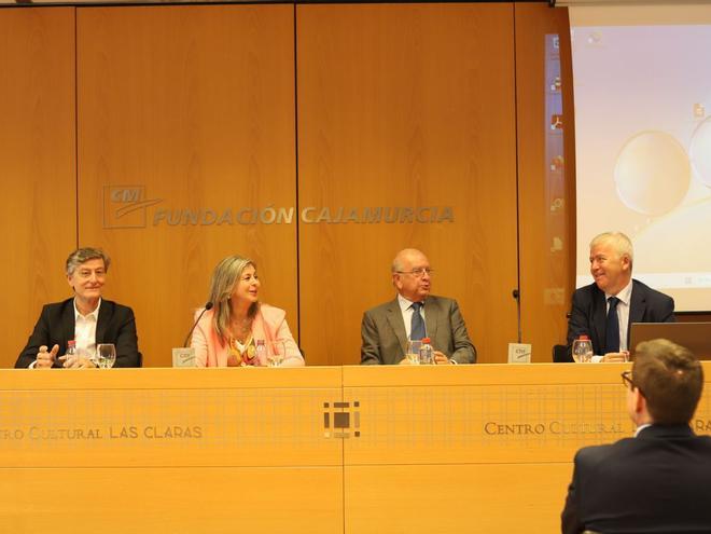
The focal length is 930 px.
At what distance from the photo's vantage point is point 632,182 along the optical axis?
5286mm

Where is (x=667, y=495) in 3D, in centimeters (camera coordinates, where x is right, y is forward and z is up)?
(70, 210, -51)

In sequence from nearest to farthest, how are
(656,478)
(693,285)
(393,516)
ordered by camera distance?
(656,478)
(393,516)
(693,285)

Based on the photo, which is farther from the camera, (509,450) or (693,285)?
(693,285)

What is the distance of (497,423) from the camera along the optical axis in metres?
3.60

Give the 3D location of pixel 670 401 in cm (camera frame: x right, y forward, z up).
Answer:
(73, 216, -31)

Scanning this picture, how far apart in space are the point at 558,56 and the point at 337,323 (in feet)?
6.66

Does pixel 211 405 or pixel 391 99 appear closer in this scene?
pixel 211 405

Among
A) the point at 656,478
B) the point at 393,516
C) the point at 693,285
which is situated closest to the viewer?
the point at 656,478

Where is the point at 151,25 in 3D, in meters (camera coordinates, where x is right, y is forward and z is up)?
(-1.21, 5.45, 1.43)

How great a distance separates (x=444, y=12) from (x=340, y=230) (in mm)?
1424

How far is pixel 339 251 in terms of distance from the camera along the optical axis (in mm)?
5480

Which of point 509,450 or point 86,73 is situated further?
point 86,73

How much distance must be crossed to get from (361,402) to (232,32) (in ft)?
9.09

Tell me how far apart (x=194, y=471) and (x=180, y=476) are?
57 mm

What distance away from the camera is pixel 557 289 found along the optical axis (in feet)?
17.9

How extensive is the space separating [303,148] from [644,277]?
6.86 ft

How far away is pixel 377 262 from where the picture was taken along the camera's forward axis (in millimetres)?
5477

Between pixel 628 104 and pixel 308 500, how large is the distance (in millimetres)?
3055

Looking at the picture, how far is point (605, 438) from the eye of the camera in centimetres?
360

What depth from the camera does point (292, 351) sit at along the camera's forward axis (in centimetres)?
435

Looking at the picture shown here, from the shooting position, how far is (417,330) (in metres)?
4.79

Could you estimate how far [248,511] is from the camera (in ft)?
11.7
